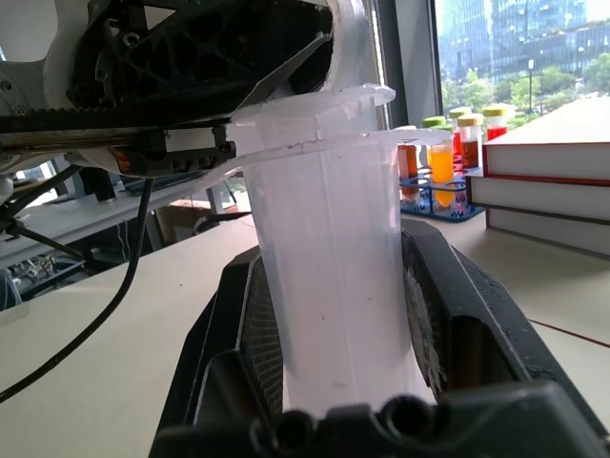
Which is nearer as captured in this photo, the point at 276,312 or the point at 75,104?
the point at 276,312

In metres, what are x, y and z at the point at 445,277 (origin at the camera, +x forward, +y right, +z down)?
(0.067, 0.026, 0.009)

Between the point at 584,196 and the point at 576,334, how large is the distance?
0.437 feet

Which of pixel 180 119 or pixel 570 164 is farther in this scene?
pixel 570 164

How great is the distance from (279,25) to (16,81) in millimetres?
127

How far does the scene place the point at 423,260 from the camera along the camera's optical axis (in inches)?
2.85

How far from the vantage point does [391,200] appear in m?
0.079

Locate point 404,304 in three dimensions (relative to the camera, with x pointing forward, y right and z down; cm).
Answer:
(8.6, 2.4, 1.8)

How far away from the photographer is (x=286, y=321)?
85 mm

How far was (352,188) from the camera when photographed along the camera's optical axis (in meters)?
0.075

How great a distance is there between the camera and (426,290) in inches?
2.77

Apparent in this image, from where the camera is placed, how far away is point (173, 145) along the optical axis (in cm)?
11.9

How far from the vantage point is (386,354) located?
0.086 m

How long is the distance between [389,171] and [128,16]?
91 millimetres

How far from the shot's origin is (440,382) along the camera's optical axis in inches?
2.59

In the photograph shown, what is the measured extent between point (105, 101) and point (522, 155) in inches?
14.11

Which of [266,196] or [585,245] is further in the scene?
[585,245]
